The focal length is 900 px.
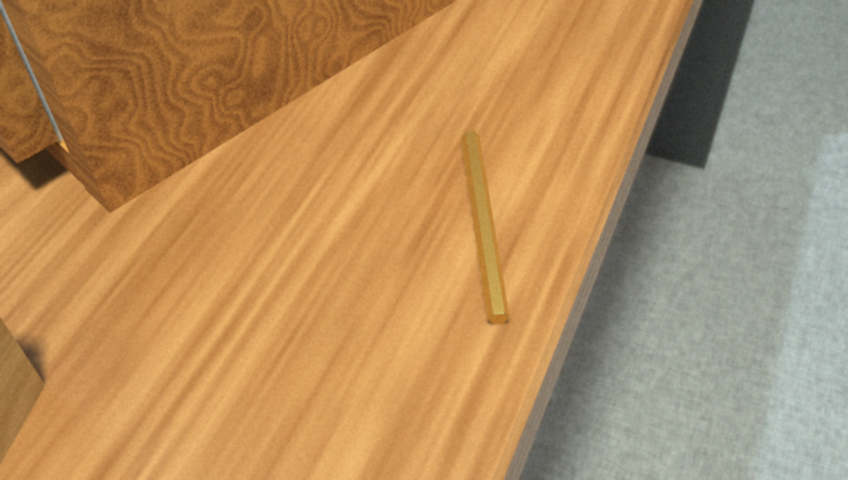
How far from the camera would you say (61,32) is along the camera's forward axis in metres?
0.199

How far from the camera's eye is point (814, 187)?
119.2cm

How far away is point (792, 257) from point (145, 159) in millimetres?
1028

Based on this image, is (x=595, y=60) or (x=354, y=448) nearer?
(x=354, y=448)

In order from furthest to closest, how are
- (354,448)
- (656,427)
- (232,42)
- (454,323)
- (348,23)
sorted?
(656,427) → (348,23) → (232,42) → (454,323) → (354,448)

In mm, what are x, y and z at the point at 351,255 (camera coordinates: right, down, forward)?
(-18, 4, 226)

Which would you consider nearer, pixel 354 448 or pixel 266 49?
pixel 354 448

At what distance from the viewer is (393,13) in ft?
0.909

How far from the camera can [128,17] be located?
0.209 m

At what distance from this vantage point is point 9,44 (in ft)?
0.694

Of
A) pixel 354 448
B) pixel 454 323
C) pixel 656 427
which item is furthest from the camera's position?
pixel 656 427

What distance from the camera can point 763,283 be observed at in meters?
1.090

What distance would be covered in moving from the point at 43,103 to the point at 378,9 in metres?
0.100

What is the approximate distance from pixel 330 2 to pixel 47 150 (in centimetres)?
9.1

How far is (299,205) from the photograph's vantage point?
0.780 ft

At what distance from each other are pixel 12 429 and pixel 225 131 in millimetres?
98

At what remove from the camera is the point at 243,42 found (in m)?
0.239

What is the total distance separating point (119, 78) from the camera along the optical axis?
0.217 m

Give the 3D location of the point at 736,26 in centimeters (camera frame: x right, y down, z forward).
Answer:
(36.5, -25.0, 104.7)

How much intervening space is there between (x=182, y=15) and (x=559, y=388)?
83.9cm

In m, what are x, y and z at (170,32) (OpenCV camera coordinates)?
(-0.062, -0.051, 0.220)
